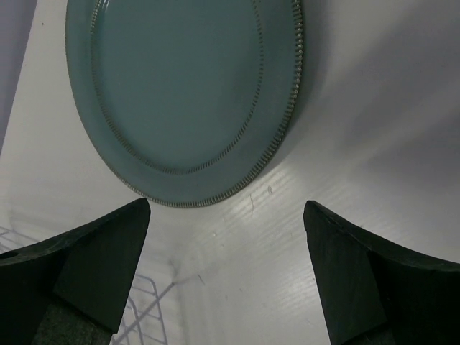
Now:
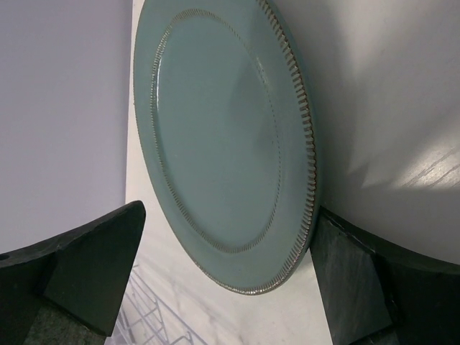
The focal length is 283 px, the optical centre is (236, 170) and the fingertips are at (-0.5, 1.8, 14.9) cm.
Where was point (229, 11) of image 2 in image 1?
out of view
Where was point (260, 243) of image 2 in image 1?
[225, 156]
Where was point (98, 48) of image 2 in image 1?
out of view
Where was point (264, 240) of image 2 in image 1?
[231, 153]
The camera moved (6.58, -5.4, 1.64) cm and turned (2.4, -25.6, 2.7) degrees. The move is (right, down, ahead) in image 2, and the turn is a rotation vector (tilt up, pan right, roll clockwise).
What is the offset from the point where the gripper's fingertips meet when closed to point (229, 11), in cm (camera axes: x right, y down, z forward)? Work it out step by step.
Same point in image 1: out of view, so can't triangulate
Estimated depth ~ 14.6 cm
Right of the camera = (x - centre x) * depth / focal length = (229 - 236) * 14.6 / 283 = -0.4 cm
Down from the camera = (y - centre y) * depth / focal length = (11 - 170) * 14.6 / 283 = -8.2 cm
Offset = (right, down, depth) - fingertips = (-0.4, -8.2, 14.6) - (-0.5, 1.8, 14.9) = (0.1, -10.0, -0.3) cm
Would the fingertips close on that exact spot? no
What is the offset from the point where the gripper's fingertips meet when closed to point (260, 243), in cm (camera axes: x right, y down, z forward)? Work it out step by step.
Same point in image 1: (225, 156)
Lens distortion: small
Corrected for the turn = (225, 156) rotated by (-2.4, 25.6, -2.7) degrees = (358, 165)
Disparity in x = 358 - 260 = 98 px
Pixels from centre = 358 - 236 = 122 px
Depth = (focal length * move right - pixels from centre * move ahead) / disparity = (283 * 6.58 - 122 * 1.64) / 98 = (1862.14 - 200.08) / 98 = 1662.06 / 98 = 17.0 cm
Right of the camera = (x - centre x) * depth / focal length = (260 - 236) * 17.0 / 283 = 1.4 cm
Down from the camera = (y - centre y) * depth / focal length = (243 - 170) * 17.0 / 283 = 4.4 cm
Offset = (right, down, depth) - fingertips = (1.4, 4.4, 17.0) - (-0.5, 1.8, 14.9) = (1.9, 2.6, 2.1) cm
Would the fingertips close on that exact spot? no
